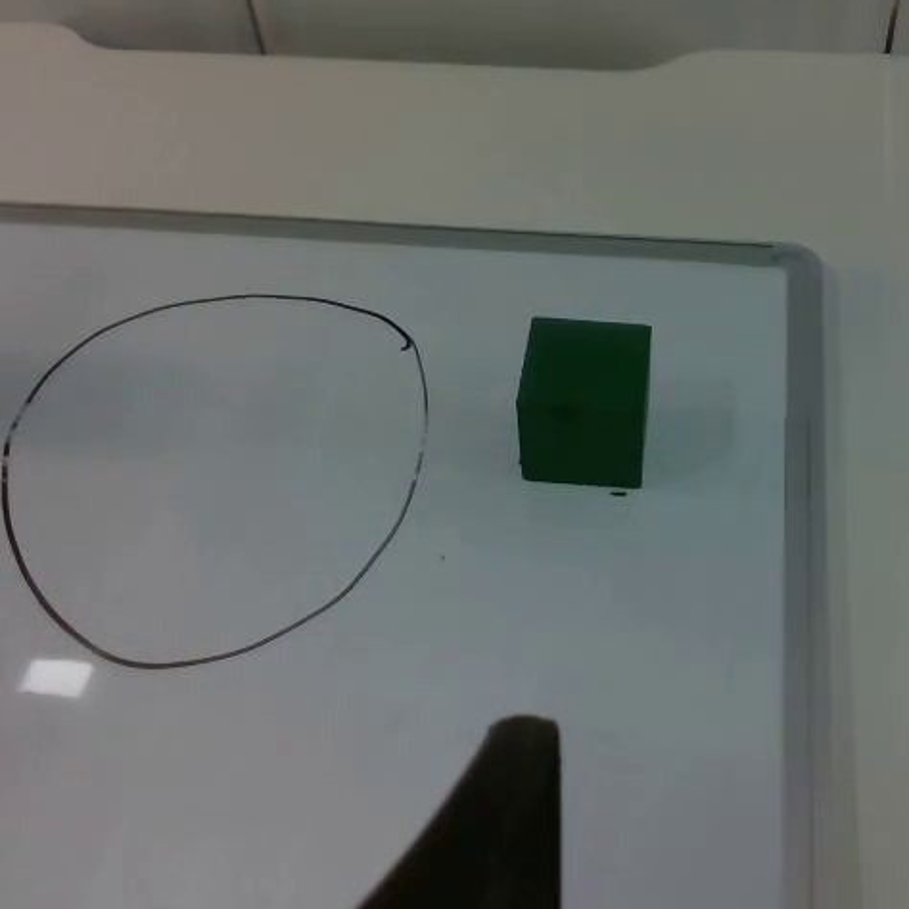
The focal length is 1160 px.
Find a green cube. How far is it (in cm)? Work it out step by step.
Location: (585, 399)
Edge pixels: (576, 484), (588, 321)
Span in pixels = sqrt((588 - 576)**2 + (484 - 321)**2) = 163 px
Physical span ~ 6.7 cm
Depth = focal length * physical span / span in pixels = 1160 * 6.7 / 163 = 47.7 cm
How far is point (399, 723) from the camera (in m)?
0.417
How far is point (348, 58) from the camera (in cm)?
76.9
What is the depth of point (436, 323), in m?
0.559
